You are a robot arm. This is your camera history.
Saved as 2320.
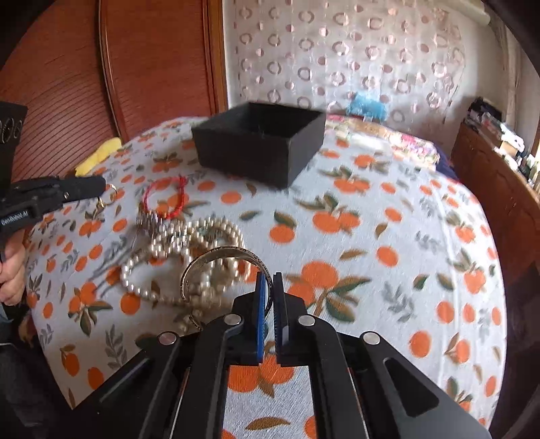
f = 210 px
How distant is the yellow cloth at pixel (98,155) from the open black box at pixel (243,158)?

61.8 cm.

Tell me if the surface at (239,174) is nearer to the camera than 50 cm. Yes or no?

Yes.

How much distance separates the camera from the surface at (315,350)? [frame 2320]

6.2 cm.

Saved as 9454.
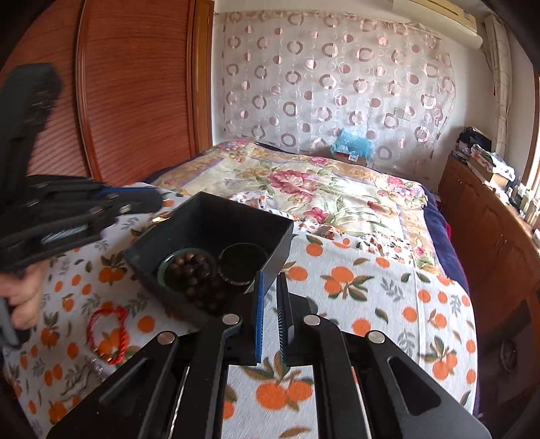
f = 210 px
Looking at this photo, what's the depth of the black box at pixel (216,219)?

25.0 cm.

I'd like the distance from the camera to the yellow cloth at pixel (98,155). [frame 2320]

47.9 cm.

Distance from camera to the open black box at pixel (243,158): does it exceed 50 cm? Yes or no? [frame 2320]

No.

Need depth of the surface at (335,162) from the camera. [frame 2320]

25.5 cm.

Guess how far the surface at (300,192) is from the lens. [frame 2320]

21.2 cm.

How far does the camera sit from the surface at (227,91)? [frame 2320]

196.7 cm.

